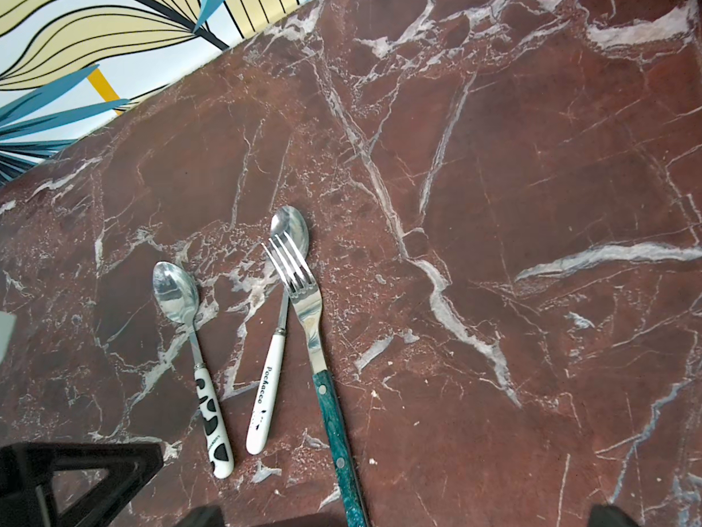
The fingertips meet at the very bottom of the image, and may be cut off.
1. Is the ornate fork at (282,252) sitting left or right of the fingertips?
left
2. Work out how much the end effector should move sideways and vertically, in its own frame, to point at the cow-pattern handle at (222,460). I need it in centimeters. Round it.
13 left; 13 down
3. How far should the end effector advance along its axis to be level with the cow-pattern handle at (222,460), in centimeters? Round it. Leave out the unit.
14
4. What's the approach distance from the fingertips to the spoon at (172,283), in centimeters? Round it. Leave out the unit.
23
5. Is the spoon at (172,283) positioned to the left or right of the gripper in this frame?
left
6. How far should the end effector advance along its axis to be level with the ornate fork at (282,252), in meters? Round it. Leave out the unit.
0.22
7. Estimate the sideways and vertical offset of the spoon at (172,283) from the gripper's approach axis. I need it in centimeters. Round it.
20 left; 4 down
